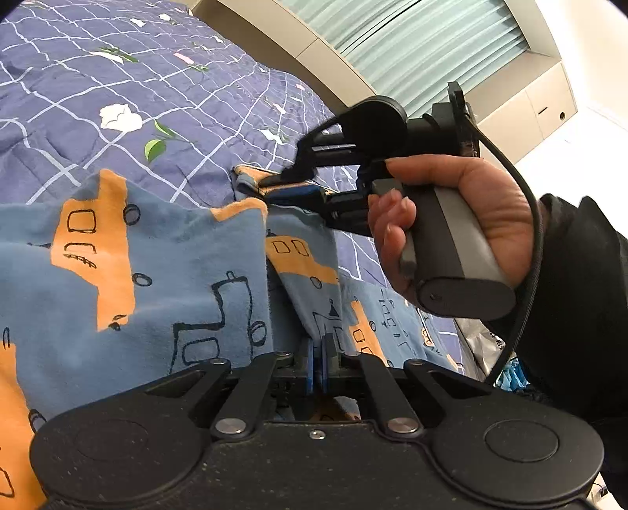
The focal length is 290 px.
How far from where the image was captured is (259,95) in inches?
22.72

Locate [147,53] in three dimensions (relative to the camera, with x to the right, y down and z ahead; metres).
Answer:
(-0.243, -0.309, 0.275)

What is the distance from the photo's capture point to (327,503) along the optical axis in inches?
1.51

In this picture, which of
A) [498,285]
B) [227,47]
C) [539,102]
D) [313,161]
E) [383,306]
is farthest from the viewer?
[539,102]

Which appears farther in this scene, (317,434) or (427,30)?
(427,30)

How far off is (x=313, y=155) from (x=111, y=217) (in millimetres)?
145

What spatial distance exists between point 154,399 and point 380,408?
58 mm

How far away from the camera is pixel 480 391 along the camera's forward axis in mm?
70

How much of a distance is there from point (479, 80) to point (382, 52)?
0.895 meters

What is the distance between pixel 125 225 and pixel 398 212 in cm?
13.8

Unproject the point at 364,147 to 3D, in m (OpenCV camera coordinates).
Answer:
(0.032, -0.086, 0.190)

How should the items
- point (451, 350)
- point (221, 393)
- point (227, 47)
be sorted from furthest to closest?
point (227, 47)
point (451, 350)
point (221, 393)

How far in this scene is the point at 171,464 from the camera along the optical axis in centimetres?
4.3

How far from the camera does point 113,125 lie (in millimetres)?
161

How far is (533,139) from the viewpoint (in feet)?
5.685

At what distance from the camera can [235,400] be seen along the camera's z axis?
70mm

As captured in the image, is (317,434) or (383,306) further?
(383,306)

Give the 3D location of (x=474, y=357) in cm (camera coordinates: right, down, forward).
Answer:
(46.0, 25.7, 75.6)

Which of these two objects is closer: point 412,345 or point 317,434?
point 317,434

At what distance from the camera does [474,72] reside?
1747mm

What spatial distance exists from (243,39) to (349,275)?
5.929ft

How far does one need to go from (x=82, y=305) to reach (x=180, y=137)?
19.1cm

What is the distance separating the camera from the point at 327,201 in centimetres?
23.9
